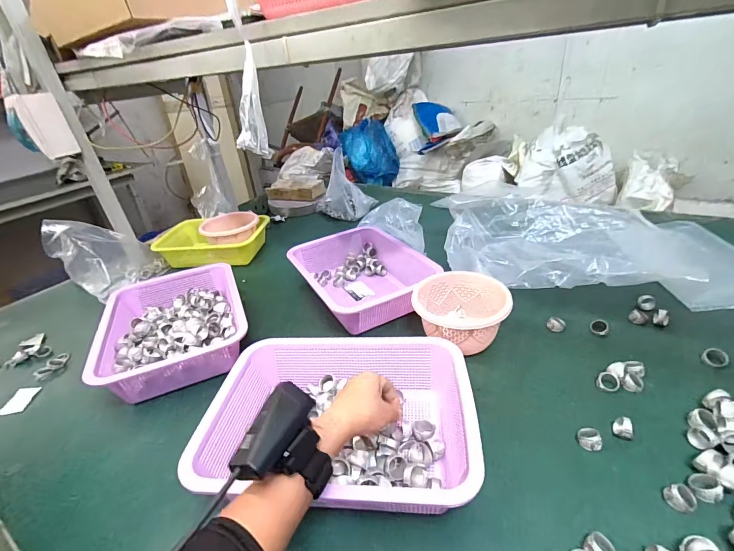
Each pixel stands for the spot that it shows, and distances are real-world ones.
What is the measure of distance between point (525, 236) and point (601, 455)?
55.1 cm

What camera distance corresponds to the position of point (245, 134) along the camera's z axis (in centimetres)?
50.7

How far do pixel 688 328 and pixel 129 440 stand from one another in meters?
0.868

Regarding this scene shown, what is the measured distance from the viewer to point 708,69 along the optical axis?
4.518 feet

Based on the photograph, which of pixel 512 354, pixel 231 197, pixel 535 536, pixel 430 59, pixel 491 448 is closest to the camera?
pixel 535 536

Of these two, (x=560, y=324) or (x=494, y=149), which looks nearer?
(x=560, y=324)

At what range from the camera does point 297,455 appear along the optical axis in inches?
10.55

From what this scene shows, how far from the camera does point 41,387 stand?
59.8cm

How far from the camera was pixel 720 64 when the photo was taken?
1355 millimetres

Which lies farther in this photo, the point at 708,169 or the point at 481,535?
the point at 708,169

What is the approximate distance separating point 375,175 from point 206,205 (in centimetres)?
101.0

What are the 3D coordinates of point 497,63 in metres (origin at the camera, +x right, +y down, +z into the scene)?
(0.625, -1.015, 1.742)

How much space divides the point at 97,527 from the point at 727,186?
2.185 m

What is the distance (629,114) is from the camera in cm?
153.7

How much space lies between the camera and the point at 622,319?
1.989 feet

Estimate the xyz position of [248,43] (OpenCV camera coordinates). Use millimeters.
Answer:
(-155, -302, 474)

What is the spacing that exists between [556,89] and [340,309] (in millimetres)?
1658

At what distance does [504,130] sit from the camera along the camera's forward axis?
185.8cm

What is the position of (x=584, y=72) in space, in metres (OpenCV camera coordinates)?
(0.937, -0.876, 1.569)

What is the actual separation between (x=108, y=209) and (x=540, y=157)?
58.94 inches

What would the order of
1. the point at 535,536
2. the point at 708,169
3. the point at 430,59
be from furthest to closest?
the point at 430,59
the point at 708,169
the point at 535,536

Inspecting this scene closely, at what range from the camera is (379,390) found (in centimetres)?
37.5
